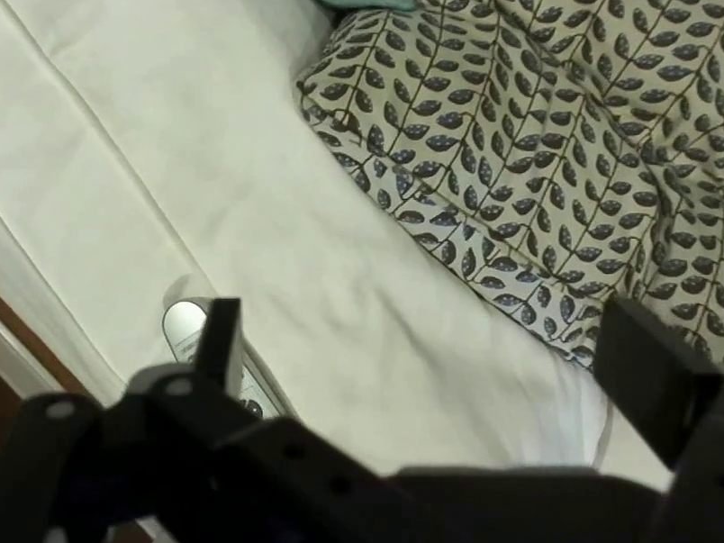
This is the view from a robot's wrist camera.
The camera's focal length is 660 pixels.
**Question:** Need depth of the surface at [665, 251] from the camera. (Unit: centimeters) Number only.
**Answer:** 53

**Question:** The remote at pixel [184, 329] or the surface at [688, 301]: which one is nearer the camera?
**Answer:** remote at pixel [184, 329]

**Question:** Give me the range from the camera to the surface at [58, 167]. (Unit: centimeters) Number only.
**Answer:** 45

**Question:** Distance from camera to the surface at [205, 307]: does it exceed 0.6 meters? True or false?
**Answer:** False.

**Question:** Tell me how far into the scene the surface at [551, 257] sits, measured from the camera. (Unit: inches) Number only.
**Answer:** 20

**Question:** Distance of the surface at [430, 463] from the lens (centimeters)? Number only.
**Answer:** 48

